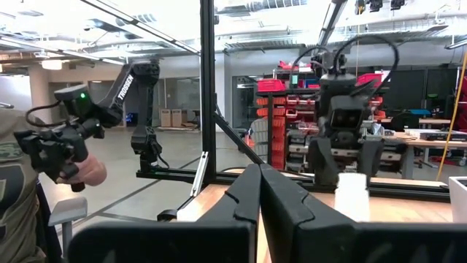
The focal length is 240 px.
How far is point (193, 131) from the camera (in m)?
5.04
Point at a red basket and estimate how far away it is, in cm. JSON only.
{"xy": [270, 85], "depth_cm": 244.5}
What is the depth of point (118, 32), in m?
4.66
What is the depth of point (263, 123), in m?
2.56
